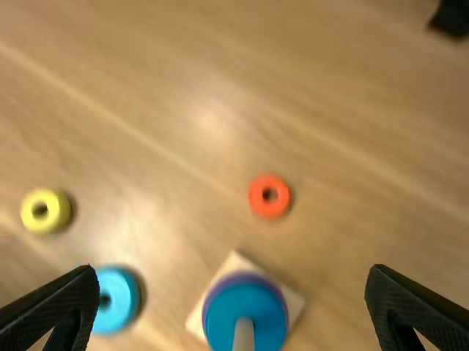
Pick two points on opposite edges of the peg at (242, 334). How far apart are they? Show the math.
Real span ≈ 1.4 cm
Endpoints: (234, 334), (253, 334)
Apparent span = 253 - 234 = 19 px
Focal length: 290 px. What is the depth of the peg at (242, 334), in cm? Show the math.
Distance from the camera = focal length * real span / apparent span = 290 * 1.4 / 19 = 21.4 cm
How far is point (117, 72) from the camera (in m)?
0.35
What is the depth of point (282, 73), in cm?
33.6
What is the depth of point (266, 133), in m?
0.32
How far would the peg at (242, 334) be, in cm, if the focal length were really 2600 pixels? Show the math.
Distance from the camera = focal length * real span / apparent span = 2600 * 1.4 / 19 = 191.6 cm
